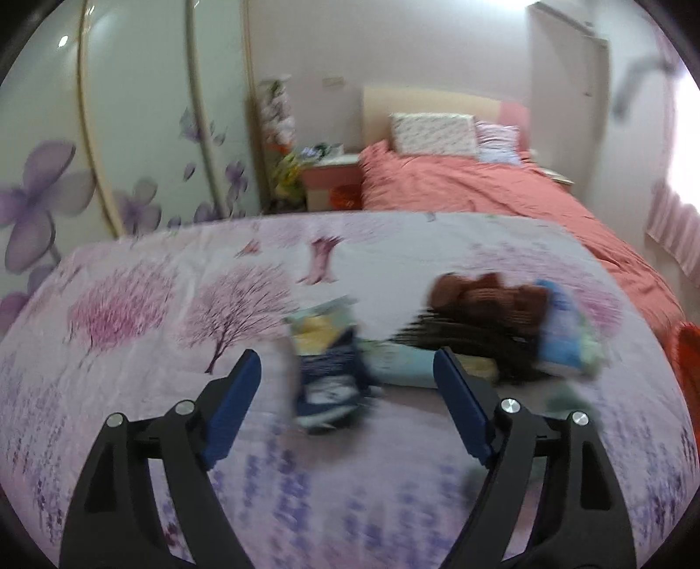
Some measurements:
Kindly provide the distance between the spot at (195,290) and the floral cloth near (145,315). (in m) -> Roughly 0.070 metres
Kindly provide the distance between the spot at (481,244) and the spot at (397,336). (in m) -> Roughly 0.197 metres
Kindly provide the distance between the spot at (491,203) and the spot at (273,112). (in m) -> Roughly 1.621 metres
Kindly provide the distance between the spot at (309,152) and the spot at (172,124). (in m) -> Roughly 1.090 metres
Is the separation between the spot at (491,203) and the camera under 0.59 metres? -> No
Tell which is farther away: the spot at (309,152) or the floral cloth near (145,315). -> The spot at (309,152)
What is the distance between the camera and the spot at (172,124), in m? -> Roughly 0.900 metres
